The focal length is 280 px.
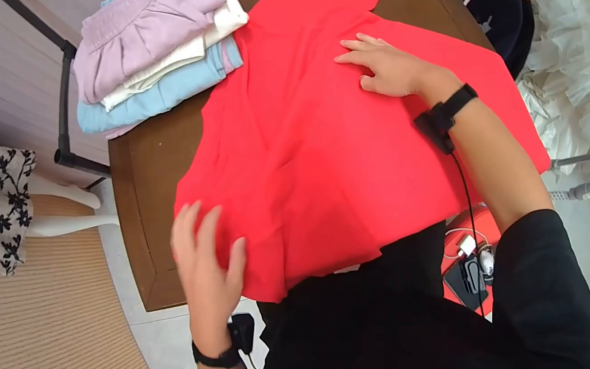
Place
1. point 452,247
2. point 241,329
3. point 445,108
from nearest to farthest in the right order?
point 445,108 → point 241,329 → point 452,247

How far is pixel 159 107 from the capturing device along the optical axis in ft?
1.315

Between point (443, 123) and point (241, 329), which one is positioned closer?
point (443, 123)

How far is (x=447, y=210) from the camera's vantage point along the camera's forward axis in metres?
0.374

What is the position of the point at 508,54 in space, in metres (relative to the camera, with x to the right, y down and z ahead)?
(0.516, -0.320, 0.478)

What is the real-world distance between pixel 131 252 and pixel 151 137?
0.203 metres

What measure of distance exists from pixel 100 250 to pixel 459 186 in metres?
1.626

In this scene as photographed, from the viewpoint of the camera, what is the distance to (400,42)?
403 millimetres

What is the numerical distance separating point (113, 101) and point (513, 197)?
0.580 meters

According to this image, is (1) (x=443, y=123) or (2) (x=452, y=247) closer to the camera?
(1) (x=443, y=123)

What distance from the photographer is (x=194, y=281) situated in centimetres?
29.9

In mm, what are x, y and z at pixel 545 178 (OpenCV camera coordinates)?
(1278, -17, 995)

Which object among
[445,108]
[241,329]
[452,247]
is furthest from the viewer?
[452,247]

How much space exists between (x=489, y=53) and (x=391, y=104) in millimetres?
241

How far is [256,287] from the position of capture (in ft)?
1.185

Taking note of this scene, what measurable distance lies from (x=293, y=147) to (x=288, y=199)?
0.072m

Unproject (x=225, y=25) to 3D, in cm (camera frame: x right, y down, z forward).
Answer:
(-11.0, -23.6, 36.0)

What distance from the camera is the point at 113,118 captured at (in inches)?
15.61

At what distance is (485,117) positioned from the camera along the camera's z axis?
25.8 cm

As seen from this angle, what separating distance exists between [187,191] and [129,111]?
174mm

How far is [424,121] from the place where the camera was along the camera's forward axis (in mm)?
341

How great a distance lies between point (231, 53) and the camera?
0.408 meters
